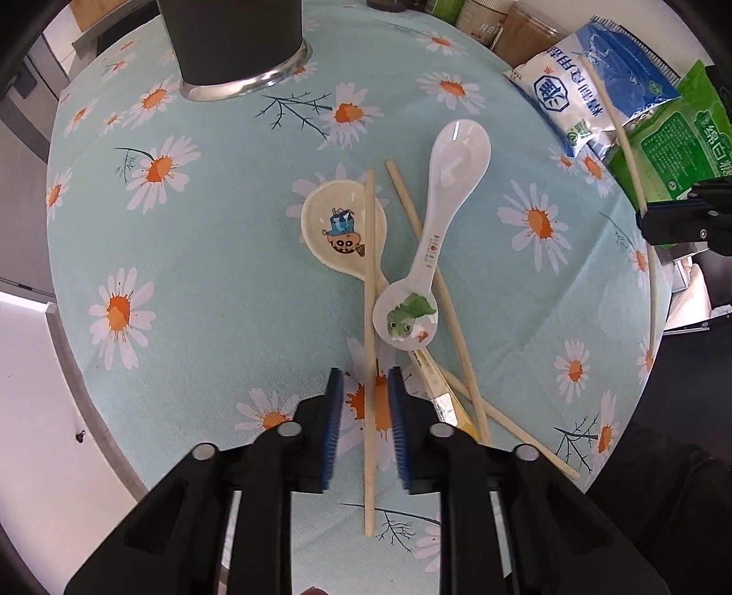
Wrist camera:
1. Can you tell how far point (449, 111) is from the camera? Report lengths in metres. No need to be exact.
It's about 0.17 m away.
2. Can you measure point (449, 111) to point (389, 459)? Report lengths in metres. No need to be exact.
About 0.23 m apart.
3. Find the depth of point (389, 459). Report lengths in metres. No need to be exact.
About 0.13 m from the camera.
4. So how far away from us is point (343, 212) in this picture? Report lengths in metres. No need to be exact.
About 0.14 m.
